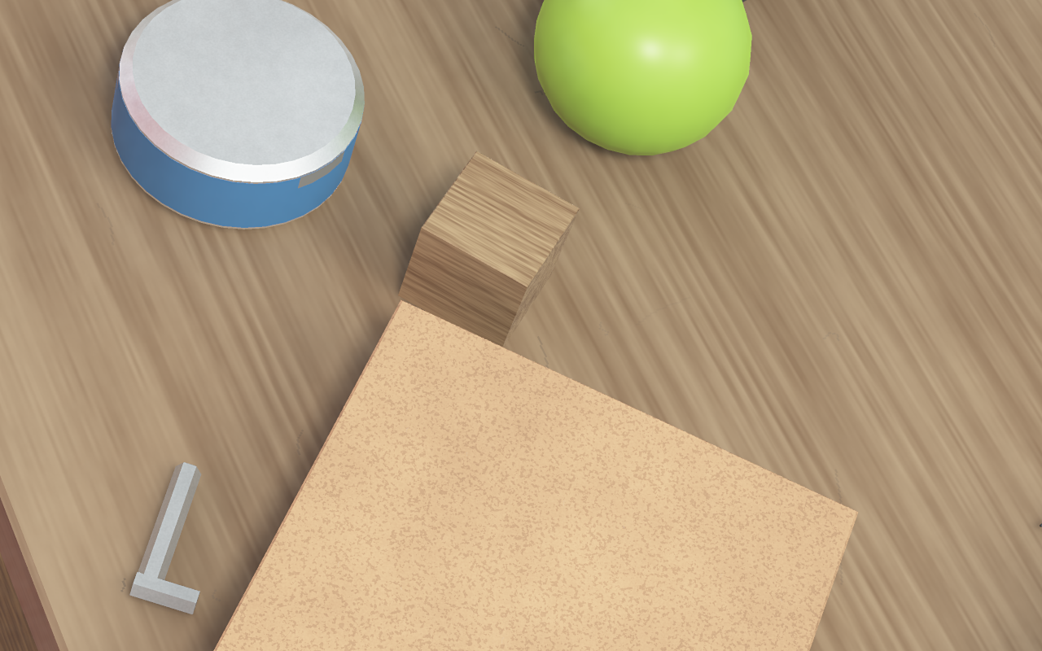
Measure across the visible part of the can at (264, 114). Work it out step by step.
True size: about 8.6 cm
Edges: (111, 114), (362, 114)
Size in the image = 362 - 111 = 251 px
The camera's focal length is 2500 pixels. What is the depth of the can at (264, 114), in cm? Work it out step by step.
Depth = focal length * true size / size in the image = 2500 * 8.6 / 251 = 85.7 cm
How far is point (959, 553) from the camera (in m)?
0.858
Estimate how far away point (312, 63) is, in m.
0.867
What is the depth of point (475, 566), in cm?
76.3
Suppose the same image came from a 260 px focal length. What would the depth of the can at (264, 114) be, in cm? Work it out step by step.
Depth = focal length * true size / size in the image = 260 * 8.6 / 251 = 8.9 cm
